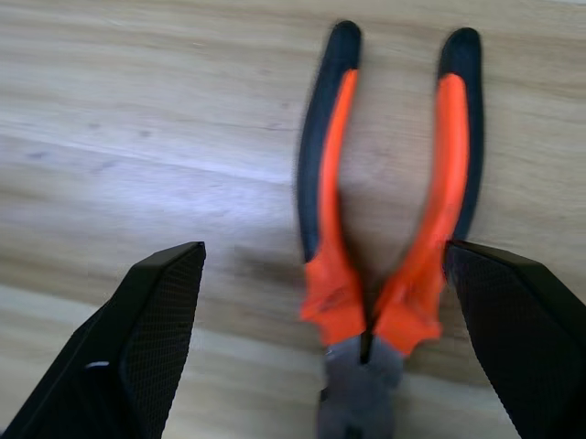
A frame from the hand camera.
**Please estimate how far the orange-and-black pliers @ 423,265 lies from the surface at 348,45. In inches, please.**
roughly 2.8 inches

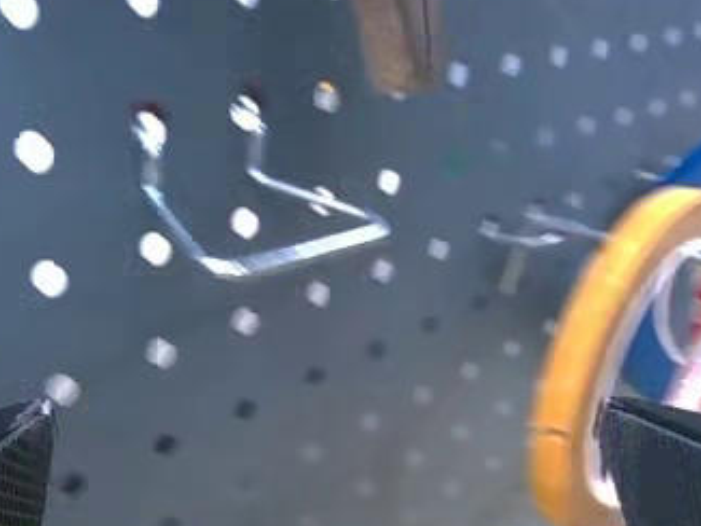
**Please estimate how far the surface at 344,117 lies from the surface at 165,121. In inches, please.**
roughly 1.8 inches

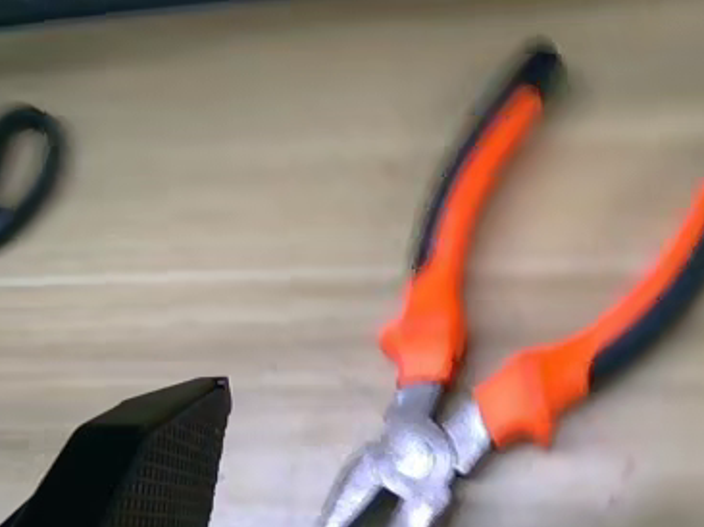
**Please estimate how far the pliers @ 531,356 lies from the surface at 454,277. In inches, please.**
roughly 1.2 inches

